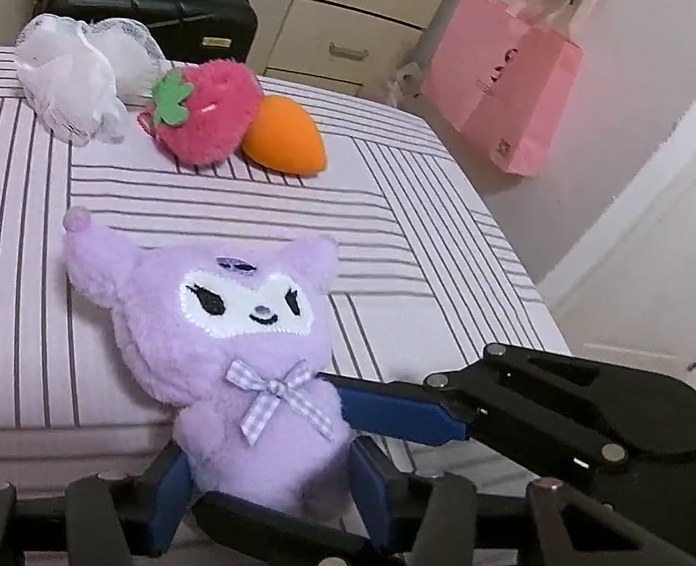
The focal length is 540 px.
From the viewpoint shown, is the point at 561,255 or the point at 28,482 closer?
the point at 28,482

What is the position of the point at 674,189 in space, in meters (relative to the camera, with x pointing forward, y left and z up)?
(0.789, -0.556, 0.165)

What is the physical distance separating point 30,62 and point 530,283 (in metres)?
0.32

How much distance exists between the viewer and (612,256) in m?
0.90

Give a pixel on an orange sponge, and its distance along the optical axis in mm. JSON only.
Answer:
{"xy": [287, 142], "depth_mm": 275}

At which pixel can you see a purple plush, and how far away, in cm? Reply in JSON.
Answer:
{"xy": [240, 342], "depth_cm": 15.3}

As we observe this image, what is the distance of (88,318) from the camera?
18.4cm

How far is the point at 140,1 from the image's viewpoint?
68.3 centimetres

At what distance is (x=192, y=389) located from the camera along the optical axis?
0.475ft

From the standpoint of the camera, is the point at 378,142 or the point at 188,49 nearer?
the point at 378,142

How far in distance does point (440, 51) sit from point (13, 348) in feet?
3.38

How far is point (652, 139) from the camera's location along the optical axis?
28.61 inches

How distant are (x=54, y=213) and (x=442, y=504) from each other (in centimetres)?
19.6

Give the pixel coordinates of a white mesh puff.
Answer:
(80, 73)

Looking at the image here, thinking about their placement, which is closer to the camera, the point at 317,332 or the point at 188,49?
the point at 317,332

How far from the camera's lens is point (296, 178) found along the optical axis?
0.983 feet

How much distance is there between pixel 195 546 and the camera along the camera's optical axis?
0.15 meters

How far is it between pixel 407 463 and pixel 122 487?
0.13 m

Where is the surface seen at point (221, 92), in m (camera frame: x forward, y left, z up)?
(0.249, 0.059, 0.094)

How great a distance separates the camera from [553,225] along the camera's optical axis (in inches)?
35.41

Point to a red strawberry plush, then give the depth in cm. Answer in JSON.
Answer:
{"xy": [207, 113], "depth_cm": 24.4}

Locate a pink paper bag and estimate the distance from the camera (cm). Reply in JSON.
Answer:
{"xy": [508, 88], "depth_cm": 88.7}
